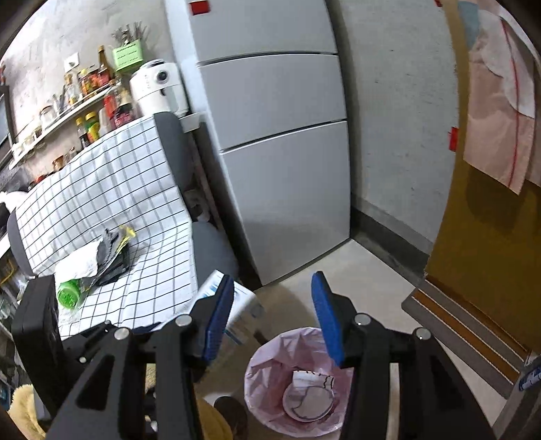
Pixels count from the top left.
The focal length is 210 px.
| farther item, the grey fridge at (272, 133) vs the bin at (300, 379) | The grey fridge |
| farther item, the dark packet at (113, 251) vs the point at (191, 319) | The dark packet at (113, 251) |
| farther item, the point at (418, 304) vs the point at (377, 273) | The point at (377, 273) |
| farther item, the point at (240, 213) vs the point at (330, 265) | The point at (330, 265) |
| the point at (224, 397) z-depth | 0.519 m |
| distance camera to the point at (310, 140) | 0.694 m |
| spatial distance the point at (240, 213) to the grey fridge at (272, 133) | 0.278 m |
